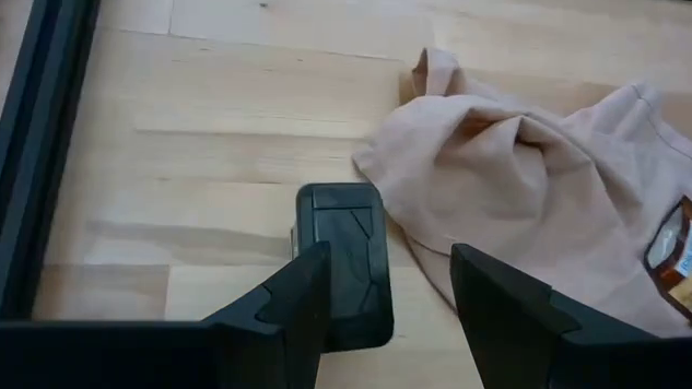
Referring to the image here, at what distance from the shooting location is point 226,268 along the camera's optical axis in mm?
194

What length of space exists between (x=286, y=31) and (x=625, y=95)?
0.25m

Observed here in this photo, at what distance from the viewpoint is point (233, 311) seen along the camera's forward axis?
0.06 m

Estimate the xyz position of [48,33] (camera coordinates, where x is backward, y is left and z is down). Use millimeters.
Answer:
(-198, 165, -90)

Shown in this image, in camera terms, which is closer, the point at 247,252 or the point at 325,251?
the point at 325,251

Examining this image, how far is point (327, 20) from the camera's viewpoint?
9.84 inches

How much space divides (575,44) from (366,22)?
0.569 ft

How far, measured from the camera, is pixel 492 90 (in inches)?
10.05

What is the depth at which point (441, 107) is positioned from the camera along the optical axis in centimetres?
19.2

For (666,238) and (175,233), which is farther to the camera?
(666,238)

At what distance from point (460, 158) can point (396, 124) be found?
41mm

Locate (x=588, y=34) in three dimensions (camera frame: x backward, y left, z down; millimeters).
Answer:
(-289, -201, -132)

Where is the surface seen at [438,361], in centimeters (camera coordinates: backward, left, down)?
(-19.8, -5.3, 9.4)

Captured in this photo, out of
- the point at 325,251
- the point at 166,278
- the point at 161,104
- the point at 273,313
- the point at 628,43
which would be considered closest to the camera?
the point at 273,313

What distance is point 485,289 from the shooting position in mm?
80

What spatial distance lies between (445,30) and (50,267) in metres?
0.29

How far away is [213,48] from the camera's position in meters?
0.23

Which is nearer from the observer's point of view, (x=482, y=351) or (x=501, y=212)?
(x=482, y=351)

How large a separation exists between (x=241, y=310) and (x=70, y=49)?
0.22 meters

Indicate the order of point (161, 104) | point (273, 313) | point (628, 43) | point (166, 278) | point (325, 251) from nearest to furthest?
point (273, 313)
point (325, 251)
point (166, 278)
point (161, 104)
point (628, 43)

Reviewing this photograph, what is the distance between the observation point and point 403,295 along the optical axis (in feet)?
0.67

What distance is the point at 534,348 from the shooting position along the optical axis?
2.46 inches

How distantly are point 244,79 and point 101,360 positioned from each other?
21.5 cm
